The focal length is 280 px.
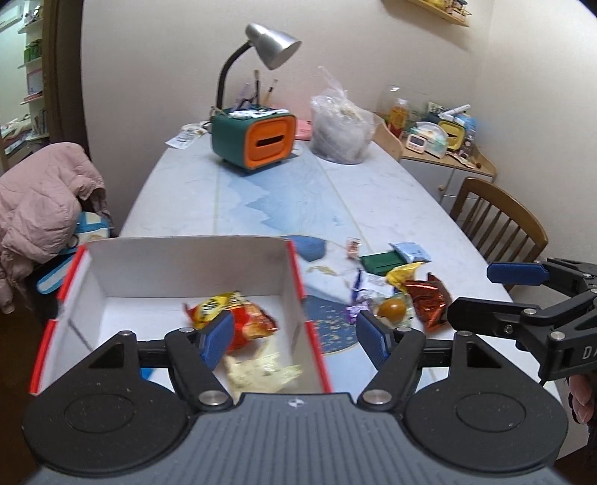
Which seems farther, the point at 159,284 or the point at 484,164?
the point at 484,164

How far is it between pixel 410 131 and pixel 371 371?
1010 mm

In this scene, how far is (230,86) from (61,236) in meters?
0.832

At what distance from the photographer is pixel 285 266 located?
14.64 inches

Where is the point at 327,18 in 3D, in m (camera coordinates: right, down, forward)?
(0.128, -0.909, 0.821)

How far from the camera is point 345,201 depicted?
25.78 inches

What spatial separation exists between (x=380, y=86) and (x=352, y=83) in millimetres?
137

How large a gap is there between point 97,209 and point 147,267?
34.15 inches

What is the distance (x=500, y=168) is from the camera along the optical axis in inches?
40.84

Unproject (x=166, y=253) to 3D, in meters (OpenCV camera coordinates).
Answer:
(-0.163, 0.006, 0.328)

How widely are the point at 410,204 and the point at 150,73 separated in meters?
1.062

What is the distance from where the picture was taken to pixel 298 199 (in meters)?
0.634

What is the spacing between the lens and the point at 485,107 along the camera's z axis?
1.039 metres

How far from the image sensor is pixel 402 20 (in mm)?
837

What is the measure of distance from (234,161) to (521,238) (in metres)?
1.116

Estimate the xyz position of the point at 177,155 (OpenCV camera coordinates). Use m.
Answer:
(-0.346, -0.274, 0.738)

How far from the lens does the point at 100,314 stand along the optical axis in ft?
1.053

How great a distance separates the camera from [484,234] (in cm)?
100.6

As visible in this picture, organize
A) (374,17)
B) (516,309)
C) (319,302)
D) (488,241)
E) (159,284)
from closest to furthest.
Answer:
1. (516,309)
2. (159,284)
3. (319,302)
4. (374,17)
5. (488,241)

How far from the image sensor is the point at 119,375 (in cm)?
6.0

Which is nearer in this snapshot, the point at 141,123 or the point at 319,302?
the point at 319,302

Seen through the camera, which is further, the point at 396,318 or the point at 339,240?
the point at 339,240

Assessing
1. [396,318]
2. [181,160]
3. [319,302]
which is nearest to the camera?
[396,318]
